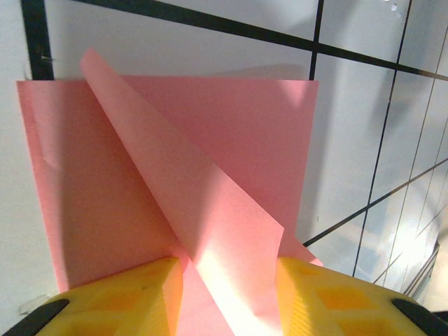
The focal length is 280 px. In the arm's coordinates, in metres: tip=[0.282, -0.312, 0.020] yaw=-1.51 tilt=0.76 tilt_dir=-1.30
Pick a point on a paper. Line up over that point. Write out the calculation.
Paper: at (218, 201)
Going straight down, the gripper lands at: (226, 270)
Error right in the picture ~ -0.005 m
Error up in the picture ~ 0.027 m
Picture right, in the arm's axes = (cos(yaw), sin(yaw)) = (cos(-1.51), sin(-1.51)) = (0.061, -0.998)
Picture up, in the arm's axes = (-sin(yaw), cos(yaw)) = (0.998, 0.061)
Move = error right * picture right + error up * picture up = -0.005 * (0.061, -0.998) + 0.027 * (0.998, 0.061) = (0.027, 0.007) m
New position = tip + move = (0.282, -0.312) + (0.027, 0.007) = (0.309, -0.305) m
Length of the move = sqrt(0.027**2 + 0.007**2) = 0.028 m
Lined up to begin with (within 0.02 m)? 0.028 >= 0.02, so no
